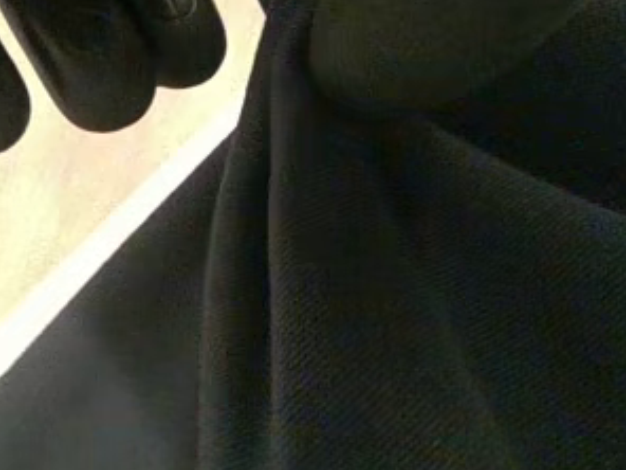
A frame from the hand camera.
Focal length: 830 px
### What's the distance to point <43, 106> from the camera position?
approx. 60.1 cm

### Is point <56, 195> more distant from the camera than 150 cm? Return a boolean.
false

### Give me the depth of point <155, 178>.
approx. 65.7 cm

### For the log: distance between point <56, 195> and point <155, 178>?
approx. 8.0 cm

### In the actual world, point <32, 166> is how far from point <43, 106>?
approx. 4.7 cm

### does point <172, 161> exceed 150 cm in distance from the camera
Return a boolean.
false

